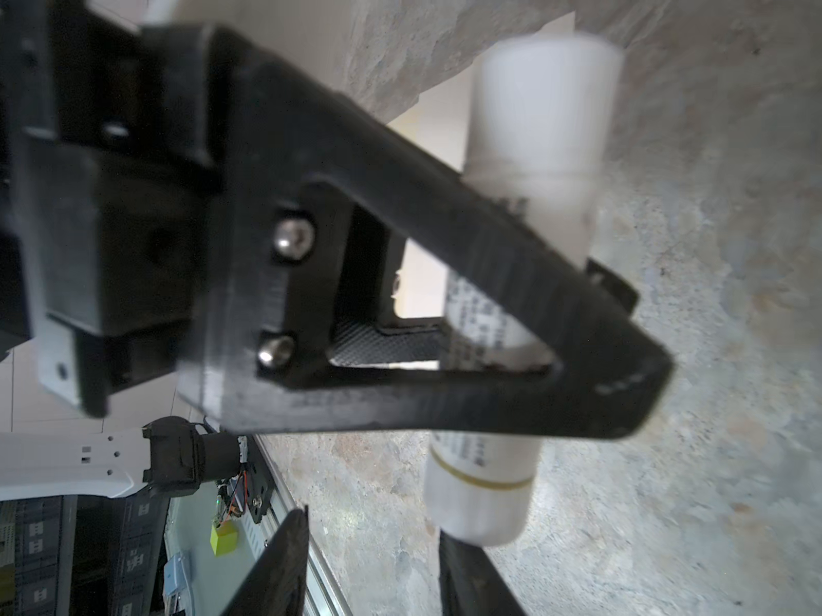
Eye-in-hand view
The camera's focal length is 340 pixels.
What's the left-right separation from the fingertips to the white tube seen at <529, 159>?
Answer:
Right 28 mm.
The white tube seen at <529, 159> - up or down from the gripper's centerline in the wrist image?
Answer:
Up.
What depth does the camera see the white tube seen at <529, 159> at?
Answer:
Around 56 mm.
